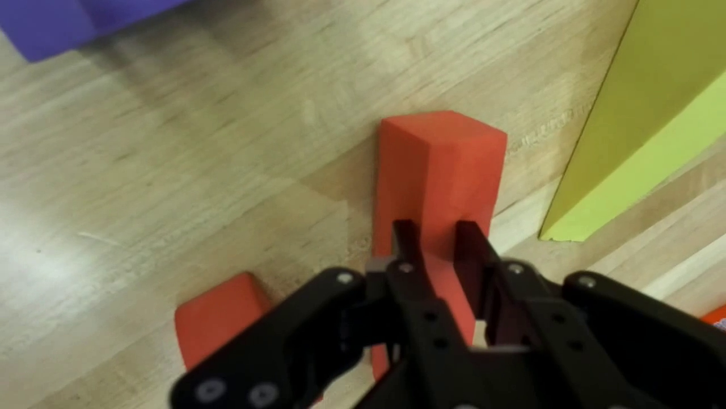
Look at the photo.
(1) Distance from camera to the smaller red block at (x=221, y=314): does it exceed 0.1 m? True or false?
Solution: true
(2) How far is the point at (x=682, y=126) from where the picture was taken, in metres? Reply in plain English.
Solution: 0.181 m from the camera.
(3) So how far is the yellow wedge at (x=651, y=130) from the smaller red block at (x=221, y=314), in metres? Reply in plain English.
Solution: About 0.204 m apart.
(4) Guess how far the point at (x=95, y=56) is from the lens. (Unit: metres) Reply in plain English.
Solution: The camera is 0.138 m from the point at (x=95, y=56).
